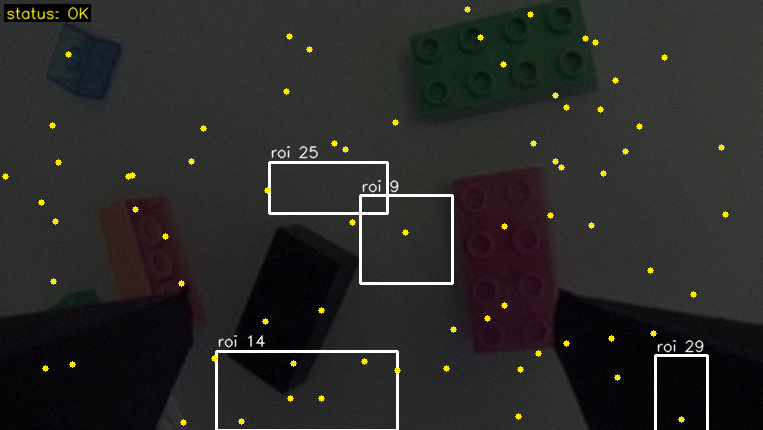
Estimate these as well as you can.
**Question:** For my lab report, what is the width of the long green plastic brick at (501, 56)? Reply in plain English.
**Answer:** Around 3.2 cm, I'd say.

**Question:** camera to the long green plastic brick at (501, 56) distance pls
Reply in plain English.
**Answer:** 20.0 cm or so.

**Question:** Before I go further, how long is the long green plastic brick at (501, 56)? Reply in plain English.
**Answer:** That's around 6.3 cm.

